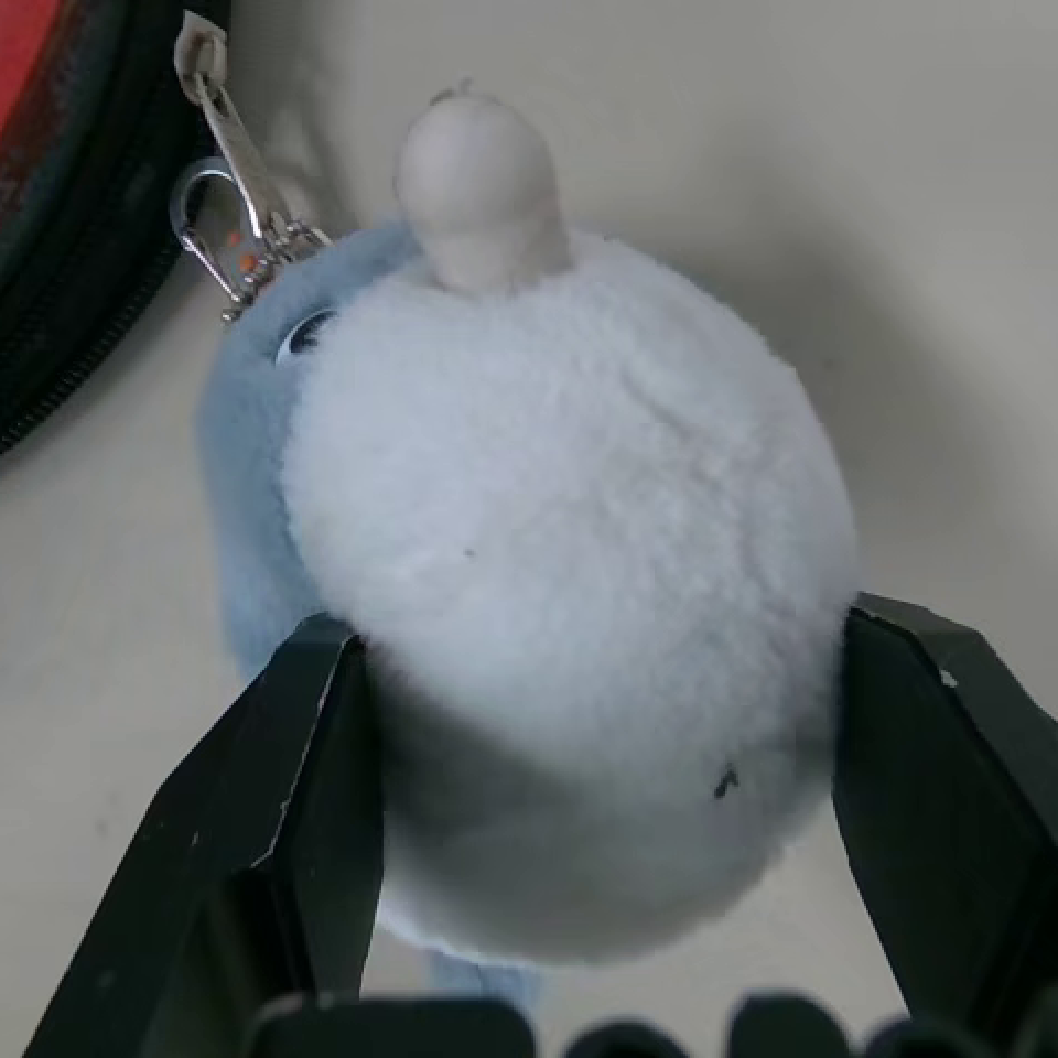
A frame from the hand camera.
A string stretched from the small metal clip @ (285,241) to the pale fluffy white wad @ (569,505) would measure 8.1cm.
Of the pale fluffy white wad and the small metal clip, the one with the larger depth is the small metal clip.
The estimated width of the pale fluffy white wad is 4.9cm.
